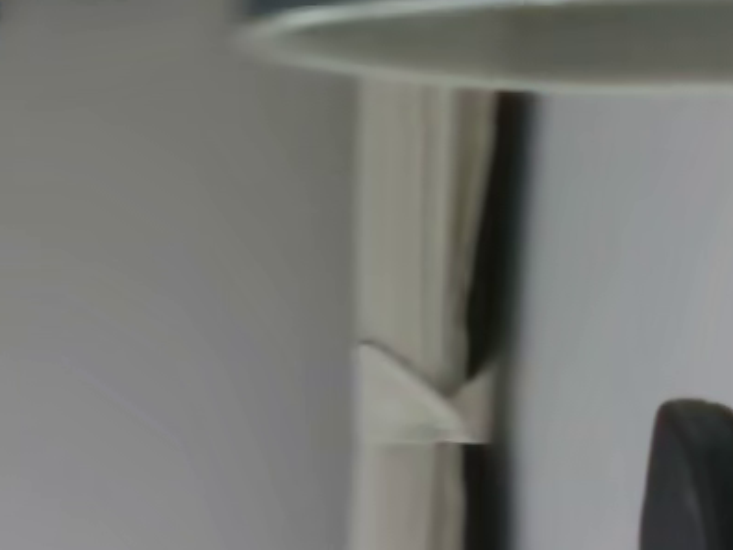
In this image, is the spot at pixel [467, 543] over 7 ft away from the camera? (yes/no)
no
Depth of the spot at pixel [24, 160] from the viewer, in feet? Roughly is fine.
5 ft
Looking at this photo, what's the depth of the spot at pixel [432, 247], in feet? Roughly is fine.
4 ft
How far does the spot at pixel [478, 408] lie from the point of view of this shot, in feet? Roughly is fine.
4 ft
